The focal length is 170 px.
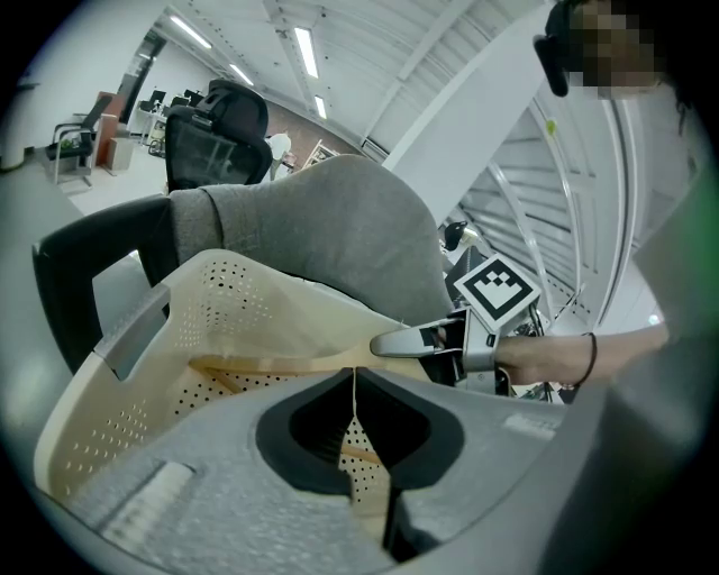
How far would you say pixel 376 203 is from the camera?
1.026 ft

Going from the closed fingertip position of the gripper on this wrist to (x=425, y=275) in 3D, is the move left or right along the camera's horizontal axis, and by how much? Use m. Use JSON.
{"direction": "right", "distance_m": 0.137}

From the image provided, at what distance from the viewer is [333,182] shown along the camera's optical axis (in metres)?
0.260

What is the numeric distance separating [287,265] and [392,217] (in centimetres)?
22.7

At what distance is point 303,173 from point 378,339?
0.265 m

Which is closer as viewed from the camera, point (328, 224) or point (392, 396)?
point (392, 396)

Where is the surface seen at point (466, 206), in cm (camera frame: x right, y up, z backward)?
(78.1, 56.3, -101.2)

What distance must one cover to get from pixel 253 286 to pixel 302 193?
156mm

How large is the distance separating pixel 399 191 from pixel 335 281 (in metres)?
0.230

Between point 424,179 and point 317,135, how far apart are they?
579.4cm

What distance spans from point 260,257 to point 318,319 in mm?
132

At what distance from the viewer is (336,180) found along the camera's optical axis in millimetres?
262

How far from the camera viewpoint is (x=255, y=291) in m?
0.191

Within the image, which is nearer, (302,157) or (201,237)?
(201,237)

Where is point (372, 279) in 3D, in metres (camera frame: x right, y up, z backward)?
(0.034, 0.014, -0.362)

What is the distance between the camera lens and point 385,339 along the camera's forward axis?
0.203 meters

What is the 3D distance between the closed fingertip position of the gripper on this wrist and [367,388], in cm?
2.2

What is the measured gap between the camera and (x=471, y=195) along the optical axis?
0.832 metres

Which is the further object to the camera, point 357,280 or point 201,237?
point 357,280

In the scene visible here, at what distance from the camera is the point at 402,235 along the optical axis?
1.115 ft

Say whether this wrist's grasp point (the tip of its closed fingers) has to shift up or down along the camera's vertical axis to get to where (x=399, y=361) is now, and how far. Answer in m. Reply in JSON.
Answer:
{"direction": "down", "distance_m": 0.043}

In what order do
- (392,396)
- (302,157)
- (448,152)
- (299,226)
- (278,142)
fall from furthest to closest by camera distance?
(302,157)
(278,142)
(448,152)
(299,226)
(392,396)

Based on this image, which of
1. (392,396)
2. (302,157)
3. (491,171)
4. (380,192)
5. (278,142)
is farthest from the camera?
(302,157)

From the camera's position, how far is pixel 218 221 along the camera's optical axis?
145 mm

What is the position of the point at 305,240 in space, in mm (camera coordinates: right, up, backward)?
(-88, 77, -280)

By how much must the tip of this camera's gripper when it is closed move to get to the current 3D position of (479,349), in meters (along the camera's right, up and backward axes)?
(0.102, -0.004, -0.017)

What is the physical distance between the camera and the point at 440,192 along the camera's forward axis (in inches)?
16.32
